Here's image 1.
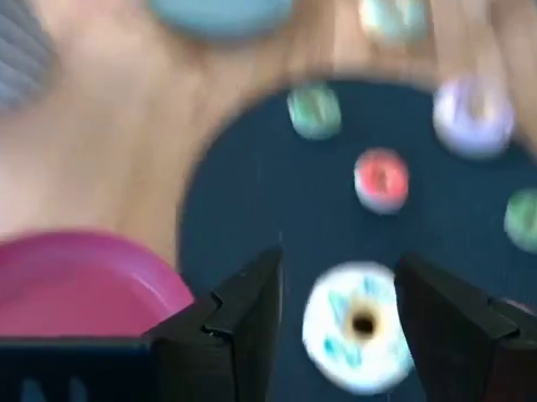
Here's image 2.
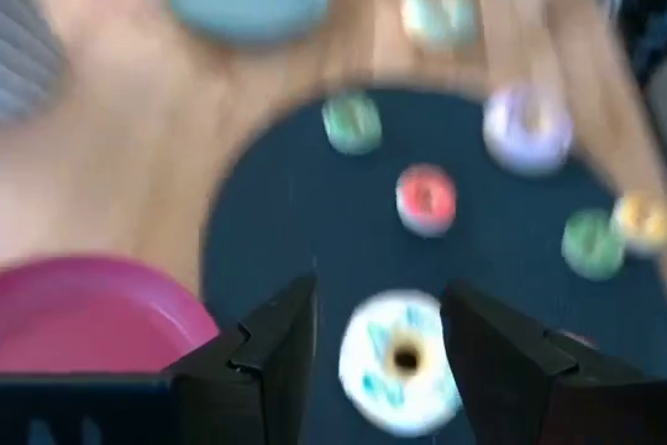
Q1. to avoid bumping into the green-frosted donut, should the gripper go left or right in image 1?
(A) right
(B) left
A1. (B) left

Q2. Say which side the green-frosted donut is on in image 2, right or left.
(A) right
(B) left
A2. (A) right

